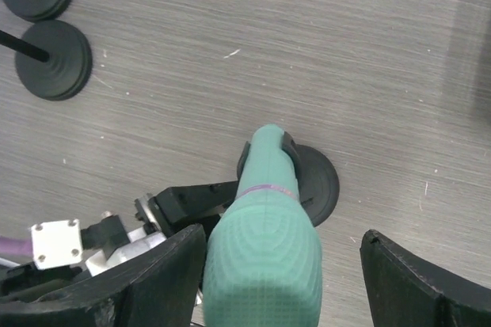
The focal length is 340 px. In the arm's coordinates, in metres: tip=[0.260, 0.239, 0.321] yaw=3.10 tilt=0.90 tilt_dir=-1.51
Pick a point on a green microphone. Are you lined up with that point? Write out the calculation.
Green microphone: at (263, 272)
Spot straight below the gripper: (315, 211)
Offset right in the image: about 0.001 m
Offset up in the image: about -0.007 m
Image right, in the arm's axes = (cos(yaw), sin(yaw)) = (cos(3.10), sin(3.10)) = (-0.999, 0.042)
Image up, in the arm's axes = (-sin(yaw), cos(yaw)) = (-0.042, -0.999)
Move = offset right * image right + offset up * image up = 0.001 * (-0.999, 0.042) + (-0.007) * (-0.042, -0.999) = (-0.001, 0.007) m
Goal = tip + move = (0.260, 0.239) + (-0.001, 0.007) = (0.259, 0.246) m
Length of the move = sqrt((-0.001)^2 + 0.007^2) = 0.007 m
Lined up (within 0.02 m)? 0.007 < 0.02, so yes
